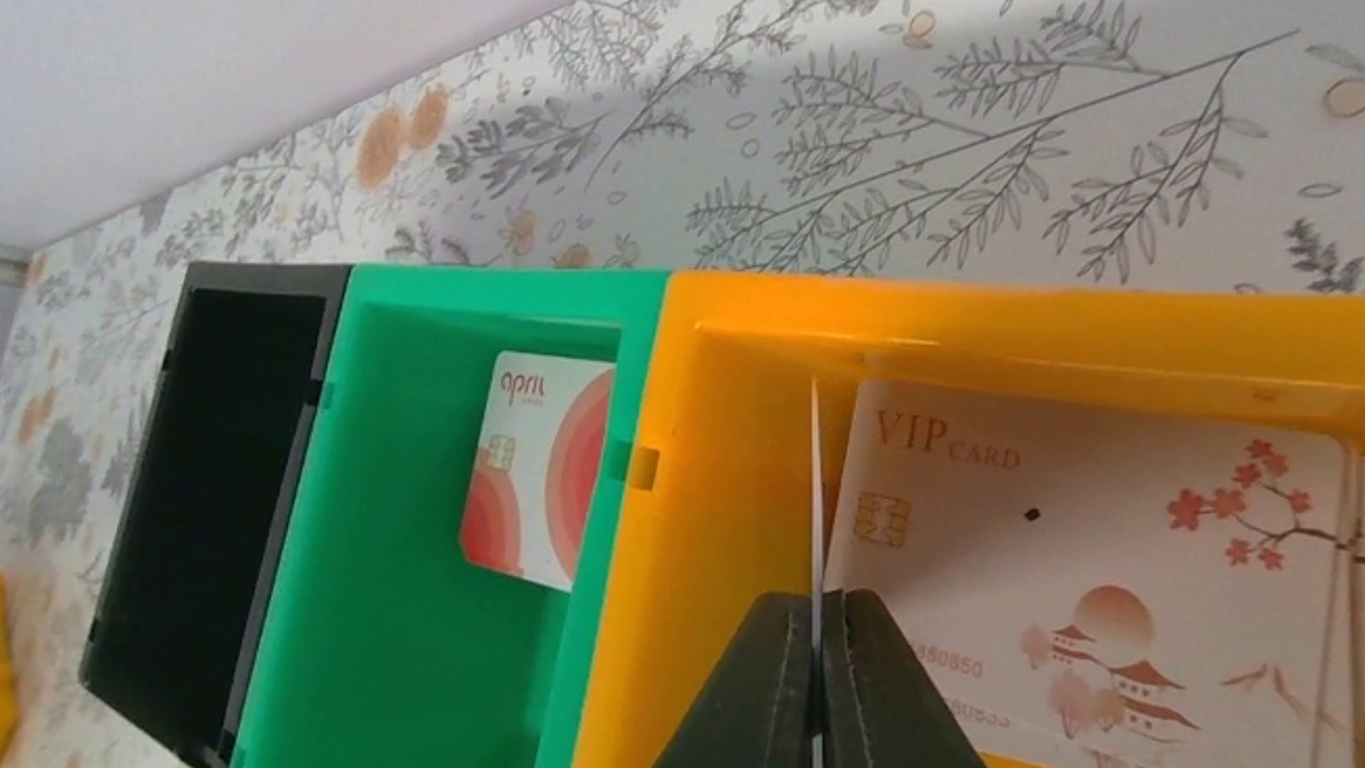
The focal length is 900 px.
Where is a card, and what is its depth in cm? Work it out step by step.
Pixel: (533, 476)
Edges: (512, 574), (559, 358)
Size in pixels = √((559 - 512)² + (574 - 358)²) = 221 px
Real size ≈ 5.6 cm
Distance from the camera = focal length · real size / size in pixels = 900 · 5.6 / 221 = 22.8 cm
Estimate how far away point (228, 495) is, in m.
0.311
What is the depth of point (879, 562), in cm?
16.8
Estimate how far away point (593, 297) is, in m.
0.173
